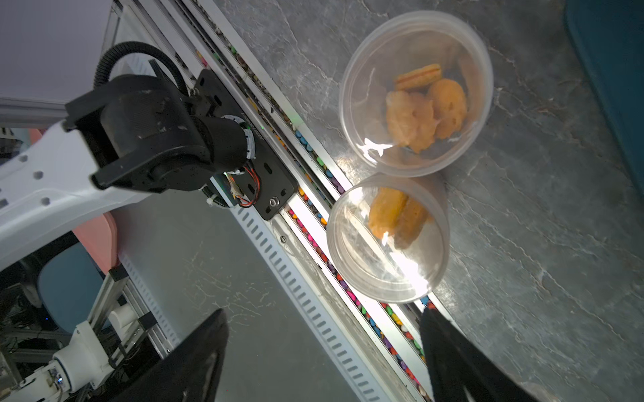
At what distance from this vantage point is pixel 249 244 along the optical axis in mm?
336

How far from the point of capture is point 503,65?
0.18 meters

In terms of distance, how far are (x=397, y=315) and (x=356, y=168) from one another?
0.544 ft

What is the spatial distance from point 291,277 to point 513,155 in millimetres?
275

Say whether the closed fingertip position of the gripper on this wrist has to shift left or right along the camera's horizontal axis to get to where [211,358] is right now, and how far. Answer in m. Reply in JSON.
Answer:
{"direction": "left", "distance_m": 0.044}

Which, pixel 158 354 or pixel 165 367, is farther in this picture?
pixel 158 354

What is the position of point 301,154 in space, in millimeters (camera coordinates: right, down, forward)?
(-27, -47, 277)

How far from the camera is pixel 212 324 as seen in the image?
0.289 feet

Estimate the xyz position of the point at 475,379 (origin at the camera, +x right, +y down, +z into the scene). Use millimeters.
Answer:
(40, 46, 60)

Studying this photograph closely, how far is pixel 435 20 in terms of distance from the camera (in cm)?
9.1

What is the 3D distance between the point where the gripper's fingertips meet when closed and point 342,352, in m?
0.25

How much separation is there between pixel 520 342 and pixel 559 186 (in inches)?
5.47

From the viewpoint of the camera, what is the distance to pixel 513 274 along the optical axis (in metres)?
0.20

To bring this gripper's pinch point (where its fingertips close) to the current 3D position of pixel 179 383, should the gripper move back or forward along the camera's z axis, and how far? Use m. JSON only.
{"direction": "back", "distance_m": 0.026}

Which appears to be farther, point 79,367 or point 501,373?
point 79,367

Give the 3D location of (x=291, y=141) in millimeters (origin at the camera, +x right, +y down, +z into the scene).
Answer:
(-39, -62, 279)

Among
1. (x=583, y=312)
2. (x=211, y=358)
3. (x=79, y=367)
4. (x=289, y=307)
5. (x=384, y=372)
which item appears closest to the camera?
(x=211, y=358)

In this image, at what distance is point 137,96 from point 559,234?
1.135 ft

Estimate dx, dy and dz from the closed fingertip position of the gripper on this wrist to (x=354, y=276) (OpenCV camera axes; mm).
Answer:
(17, -7, 36)

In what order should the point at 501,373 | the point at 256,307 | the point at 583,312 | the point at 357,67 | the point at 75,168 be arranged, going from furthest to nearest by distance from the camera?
the point at 256,307
the point at 583,312
the point at 75,168
the point at 357,67
the point at 501,373

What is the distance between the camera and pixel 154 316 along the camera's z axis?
51.1cm

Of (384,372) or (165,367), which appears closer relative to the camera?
(165,367)

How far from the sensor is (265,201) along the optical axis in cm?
29.8

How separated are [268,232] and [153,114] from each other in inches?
7.29

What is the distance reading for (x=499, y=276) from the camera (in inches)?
8.14

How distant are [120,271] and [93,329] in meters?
0.28

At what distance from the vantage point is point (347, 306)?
285 mm
